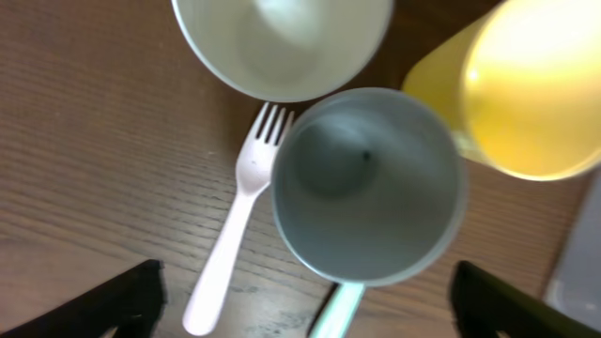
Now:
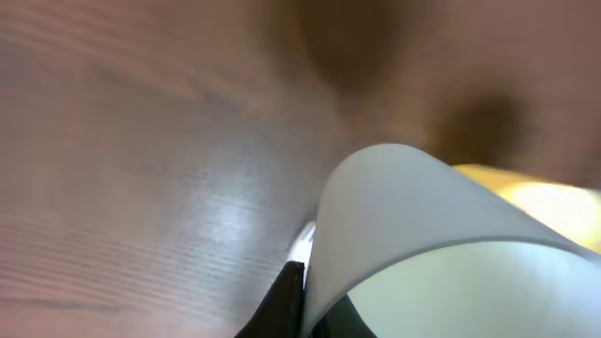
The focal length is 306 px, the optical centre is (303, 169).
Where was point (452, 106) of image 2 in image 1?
out of view
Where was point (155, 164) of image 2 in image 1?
[57, 33]
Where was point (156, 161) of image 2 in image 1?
[58, 29]
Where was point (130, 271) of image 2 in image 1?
[20, 185]
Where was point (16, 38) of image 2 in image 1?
out of view
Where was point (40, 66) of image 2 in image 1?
out of view
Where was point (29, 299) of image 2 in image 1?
out of view
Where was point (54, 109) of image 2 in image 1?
out of view
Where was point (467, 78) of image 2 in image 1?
out of view
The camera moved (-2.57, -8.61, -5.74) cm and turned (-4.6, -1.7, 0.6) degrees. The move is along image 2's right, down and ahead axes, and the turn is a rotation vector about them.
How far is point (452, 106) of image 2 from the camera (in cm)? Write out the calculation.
In image 1: out of view, so can't triangulate
Depth by eye ~ 23.3 cm
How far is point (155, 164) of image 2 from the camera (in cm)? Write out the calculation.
In image 1: (57, 33)
Lens distortion: small
Without the rotation = (57, 33) rotated by (4.6, 1.7, -0.6) degrees = (61, 9)
Shift in y = 9 - 164 = -155 px
Pixels from centre = 9 - 169 = -160 px
Depth = (focal length * move down - pixels from centre * move ahead) / shift = (306 * (-8.61) - (-160) * (-5.74)) / (-155) = (-2634.66 - 918.4) / (-155) = -3553.06 / (-155) = 22.9 cm
